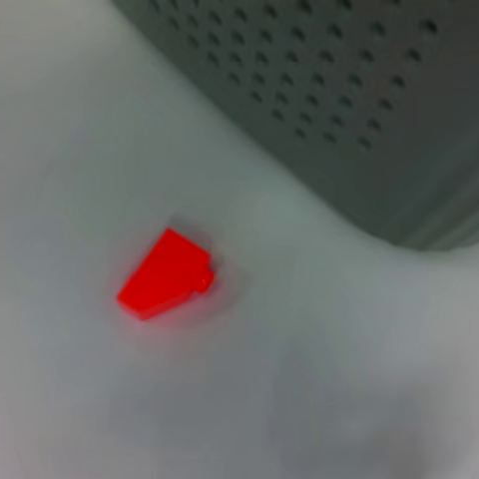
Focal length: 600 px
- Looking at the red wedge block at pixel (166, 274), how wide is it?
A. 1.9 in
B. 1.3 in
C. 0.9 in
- B
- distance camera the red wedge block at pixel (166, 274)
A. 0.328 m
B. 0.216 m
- B
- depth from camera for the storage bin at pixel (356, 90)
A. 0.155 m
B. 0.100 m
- A
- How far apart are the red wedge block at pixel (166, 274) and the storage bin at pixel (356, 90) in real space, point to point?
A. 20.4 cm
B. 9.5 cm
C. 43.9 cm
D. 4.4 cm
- B
